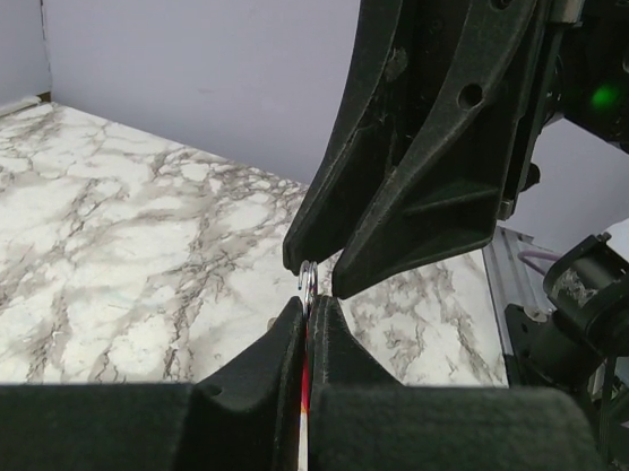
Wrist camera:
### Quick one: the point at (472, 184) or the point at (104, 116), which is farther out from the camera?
It would be the point at (104, 116).

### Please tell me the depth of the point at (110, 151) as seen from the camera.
Looks like 627mm.

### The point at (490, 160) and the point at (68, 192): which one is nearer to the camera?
The point at (490, 160).

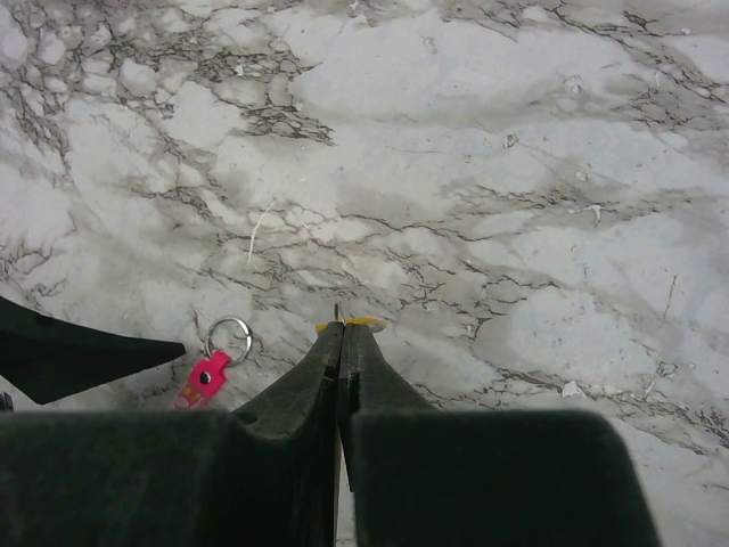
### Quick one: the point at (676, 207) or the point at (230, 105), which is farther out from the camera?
It would be the point at (230, 105).

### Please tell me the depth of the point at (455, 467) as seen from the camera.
Looks like 32mm.

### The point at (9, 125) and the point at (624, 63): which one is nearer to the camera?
The point at (624, 63).

